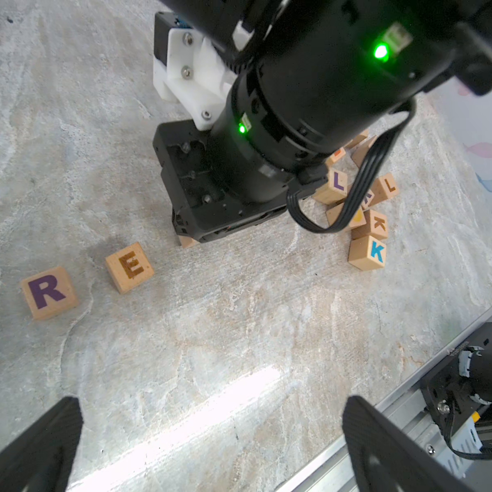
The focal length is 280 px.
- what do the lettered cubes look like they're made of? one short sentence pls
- They look like they're made of light-colored wood.
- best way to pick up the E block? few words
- Grip opposite sides, lift straight up
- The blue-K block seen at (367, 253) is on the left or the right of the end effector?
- right
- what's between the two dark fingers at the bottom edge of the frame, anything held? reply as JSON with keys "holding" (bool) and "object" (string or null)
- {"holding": false, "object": null}
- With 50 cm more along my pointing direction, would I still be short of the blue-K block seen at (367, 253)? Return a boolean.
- false
